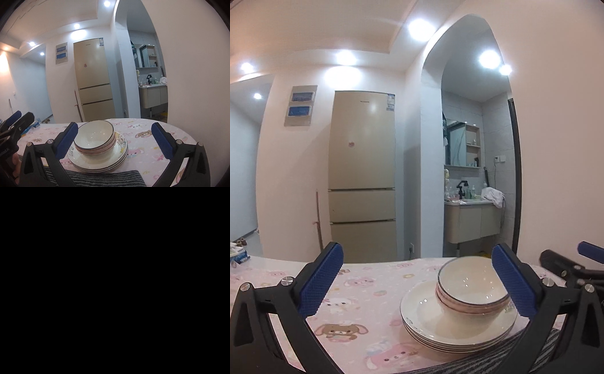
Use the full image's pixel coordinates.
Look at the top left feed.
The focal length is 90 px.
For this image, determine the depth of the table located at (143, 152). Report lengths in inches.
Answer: Roughly 9.7 inches.
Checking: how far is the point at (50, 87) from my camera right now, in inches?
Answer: Roughly 64.9 inches.
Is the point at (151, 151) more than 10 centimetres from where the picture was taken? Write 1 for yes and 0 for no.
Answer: 1
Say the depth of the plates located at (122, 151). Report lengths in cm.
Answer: Roughly 23.1 centimetres.
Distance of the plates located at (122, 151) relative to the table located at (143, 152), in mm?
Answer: Roughly 81 millimetres.
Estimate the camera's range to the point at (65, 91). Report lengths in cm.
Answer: Roughly 172.1 centimetres.
